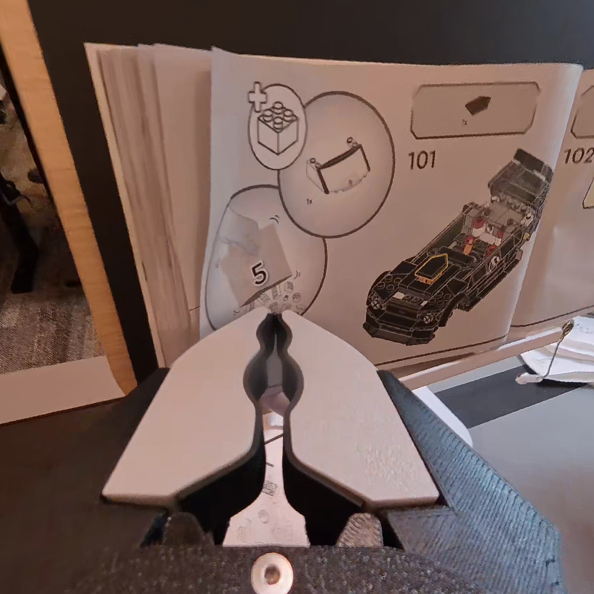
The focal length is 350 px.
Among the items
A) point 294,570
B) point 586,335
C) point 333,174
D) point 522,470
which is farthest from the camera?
point 586,335

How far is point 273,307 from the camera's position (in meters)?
0.136

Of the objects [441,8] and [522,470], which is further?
[522,470]

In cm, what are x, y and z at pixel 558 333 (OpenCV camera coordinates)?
(16.5, 2.5, 22.6)

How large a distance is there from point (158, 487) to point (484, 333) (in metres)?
0.182

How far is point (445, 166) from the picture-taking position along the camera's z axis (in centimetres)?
14.9

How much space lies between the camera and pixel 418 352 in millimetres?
176

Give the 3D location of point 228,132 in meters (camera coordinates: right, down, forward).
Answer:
(-0.021, -0.049, 0.111)

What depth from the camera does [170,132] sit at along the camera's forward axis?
0.350ft

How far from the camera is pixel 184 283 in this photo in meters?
0.124

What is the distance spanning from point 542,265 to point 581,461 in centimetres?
26.6

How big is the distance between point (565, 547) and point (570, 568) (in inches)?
0.63

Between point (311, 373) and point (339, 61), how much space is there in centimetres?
9.8

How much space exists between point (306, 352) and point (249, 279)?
1.66 inches

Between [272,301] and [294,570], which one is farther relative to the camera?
[272,301]

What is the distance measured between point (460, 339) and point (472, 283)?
0.100ft

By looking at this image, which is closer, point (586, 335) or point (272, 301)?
point (272, 301)

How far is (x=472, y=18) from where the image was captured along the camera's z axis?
5.51 inches

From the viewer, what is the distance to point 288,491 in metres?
0.070

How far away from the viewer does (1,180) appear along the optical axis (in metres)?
1.410

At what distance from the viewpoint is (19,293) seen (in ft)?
4.685

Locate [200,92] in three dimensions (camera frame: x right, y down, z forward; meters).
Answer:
(-0.028, -0.058, 0.107)

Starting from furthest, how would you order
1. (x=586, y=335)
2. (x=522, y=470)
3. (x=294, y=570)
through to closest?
(x=586, y=335) > (x=522, y=470) > (x=294, y=570)
